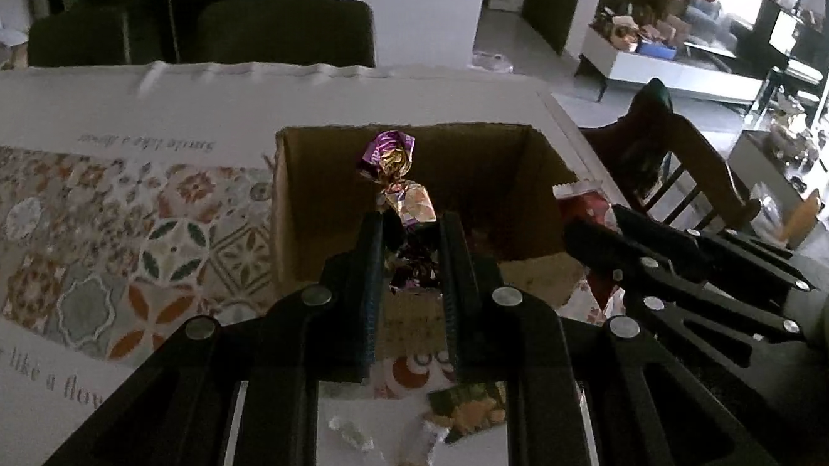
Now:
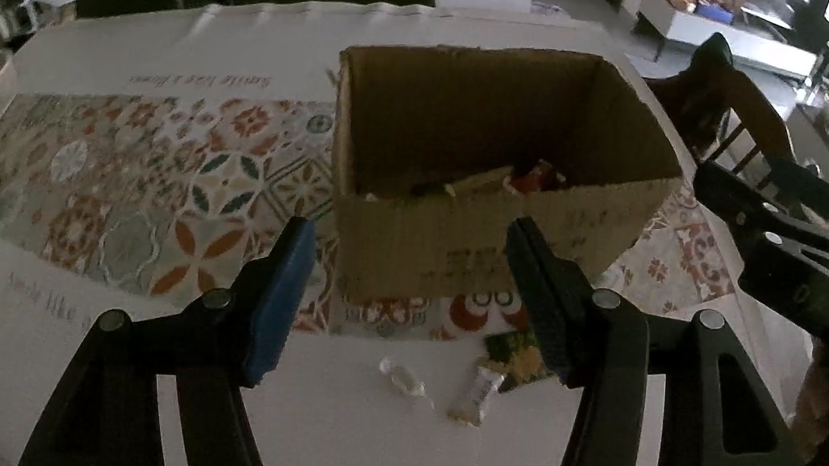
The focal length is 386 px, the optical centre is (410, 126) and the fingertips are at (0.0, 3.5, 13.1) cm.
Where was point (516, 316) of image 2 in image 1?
[457, 372]
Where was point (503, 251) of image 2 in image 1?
[436, 316]
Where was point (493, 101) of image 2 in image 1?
[425, 174]
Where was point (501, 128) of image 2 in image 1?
[435, 198]
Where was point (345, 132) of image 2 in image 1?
[282, 207]
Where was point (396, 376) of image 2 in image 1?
[346, 432]
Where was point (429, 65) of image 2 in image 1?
[361, 142]
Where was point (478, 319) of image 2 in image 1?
[420, 377]
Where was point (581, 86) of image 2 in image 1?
[511, 157]
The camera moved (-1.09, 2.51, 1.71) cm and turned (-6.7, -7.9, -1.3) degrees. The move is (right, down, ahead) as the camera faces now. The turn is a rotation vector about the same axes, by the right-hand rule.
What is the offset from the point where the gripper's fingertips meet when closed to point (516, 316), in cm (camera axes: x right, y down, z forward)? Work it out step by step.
Match in image 1: (457, 372)
Lens distortion: too large to triangulate
Estimated depth ~ 28.8 cm
Right of the camera ~ 8.9 cm
Down from the camera ~ 16.0 cm
From the fingertips = (right, down, depth) - fingertips = (8.9, 16.0, 28.8) - (0.0, 3.5, 13.1) = (8.9, 12.5, 15.7) cm
Between the fingers? no
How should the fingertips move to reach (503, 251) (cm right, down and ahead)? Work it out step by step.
Match in image 1: (436, 316)
Lens distortion: too large to triangulate
Estimated depth ~ 24.0 cm
Right of the camera ~ 6.1 cm
Down from the camera ~ 8.2 cm
From the fingertips = (right, down, depth) - fingertips = (6.1, 8.2, 24.0) - (0.0, 3.5, 13.1) = (6.1, 4.7, 10.9) cm
Between the fingers? no
